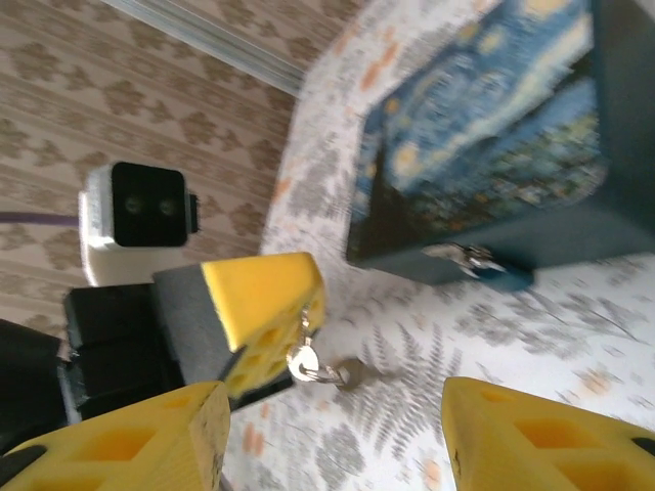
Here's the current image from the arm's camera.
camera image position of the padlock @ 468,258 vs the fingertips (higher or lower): Higher.
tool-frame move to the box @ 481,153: Right: 7.2 cm, up: 3.1 cm, forward: 12.0 cm.
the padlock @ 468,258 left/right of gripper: Right.
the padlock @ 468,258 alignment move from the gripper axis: Right: 7.5 cm, down: 2.6 cm.
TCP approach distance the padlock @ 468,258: 12.4 cm.
